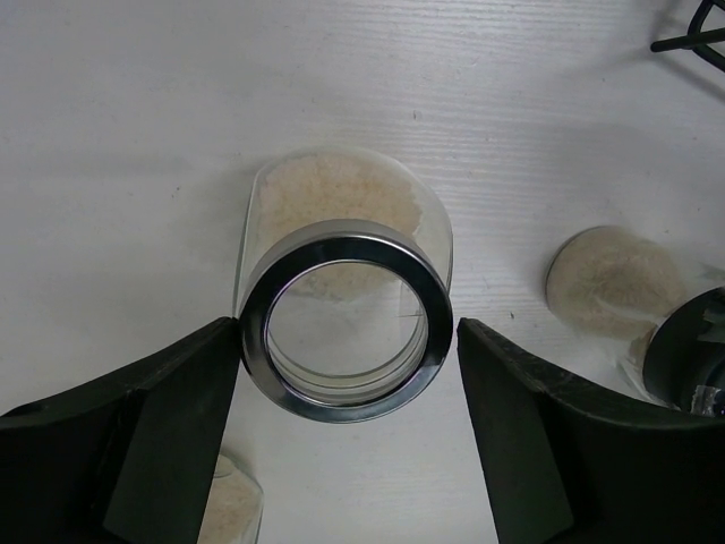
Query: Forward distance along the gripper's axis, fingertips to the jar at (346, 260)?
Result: It's 0.7 centimeters.
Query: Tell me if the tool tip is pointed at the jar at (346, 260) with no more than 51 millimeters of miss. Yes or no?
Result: yes
